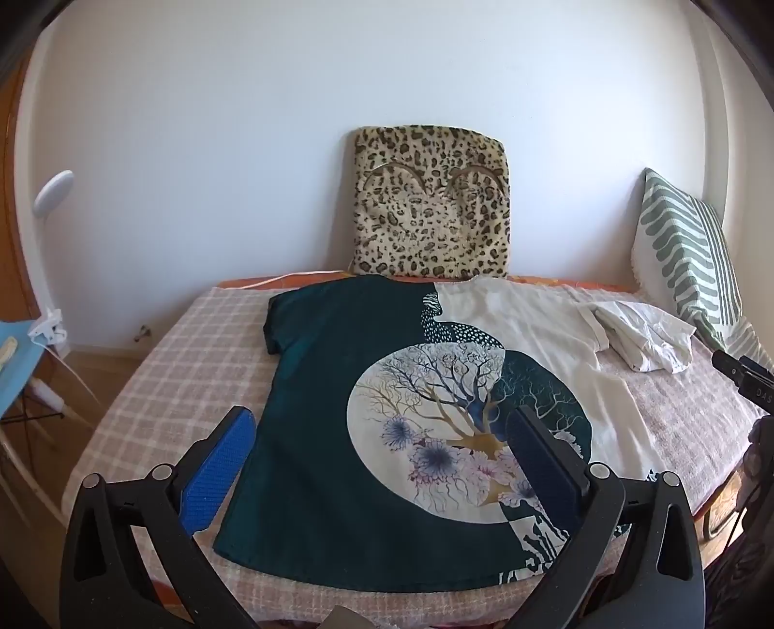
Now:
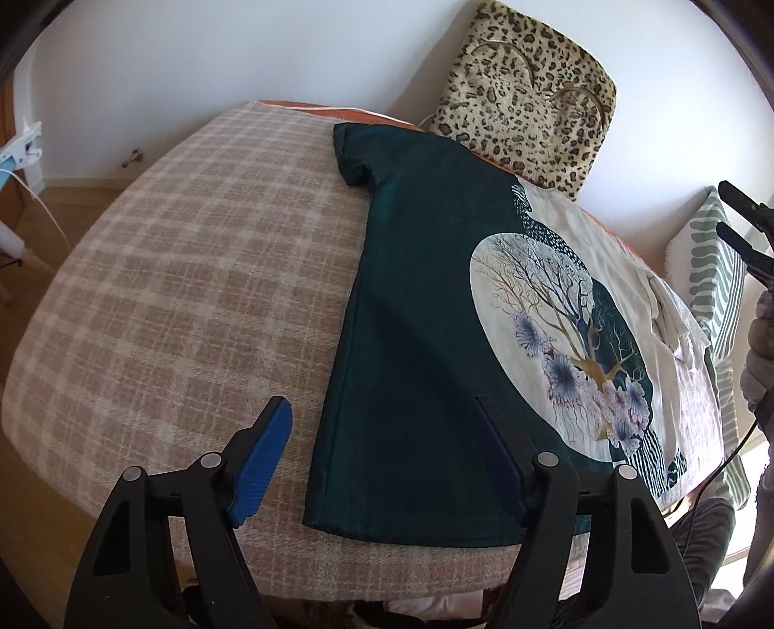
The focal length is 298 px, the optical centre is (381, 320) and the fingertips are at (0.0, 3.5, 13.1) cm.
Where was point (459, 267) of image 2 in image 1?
[342, 397]
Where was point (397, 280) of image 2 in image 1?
[287, 419]
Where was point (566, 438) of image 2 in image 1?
[432, 509]
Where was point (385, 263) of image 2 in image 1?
[281, 410]
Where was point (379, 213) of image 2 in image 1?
[282, 372]
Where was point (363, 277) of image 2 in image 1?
[263, 423]
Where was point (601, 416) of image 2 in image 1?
[490, 483]
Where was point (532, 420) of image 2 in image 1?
[389, 498]
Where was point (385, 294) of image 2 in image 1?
[278, 433]
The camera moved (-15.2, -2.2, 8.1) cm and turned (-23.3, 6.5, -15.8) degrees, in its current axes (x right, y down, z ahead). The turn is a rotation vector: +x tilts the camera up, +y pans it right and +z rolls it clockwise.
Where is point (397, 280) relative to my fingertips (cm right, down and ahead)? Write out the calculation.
Same point in image 1: (287, 419)
Lens distortion: too large to triangulate
Depth by eye ≈ 20.7 cm
Right of the camera = (x − centre x) × depth / focal length = (397 − 381) × 20.7 / 298 = 1.1 cm
Down from the camera = (y − centre y) × depth / focal length = (280 − 320) × 20.7 / 298 = -2.8 cm
From the fingertips = (right, down, depth) − fingertips = (1.1, -2.8, 20.7) − (0.0, 3.5, 13.1) = (1.1, -6.3, 7.6) cm
If I closed now, would that point be between the fingertips? no
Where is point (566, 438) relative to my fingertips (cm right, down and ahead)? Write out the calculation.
Same point in image 1: (432, 509)
Lens distortion: too large to triangulate
Depth by eye ≈ 17.7 cm
Right of the camera ≈ 13.7 cm
Down from the camera ≈ 8.7 cm
From the fingertips = (right, down, depth) − fingertips = (13.7, 8.7, 17.7) − (0.0, 3.5, 13.1) = (13.7, 5.2, 4.6) cm
If I closed now, would that point be between the fingertips? no
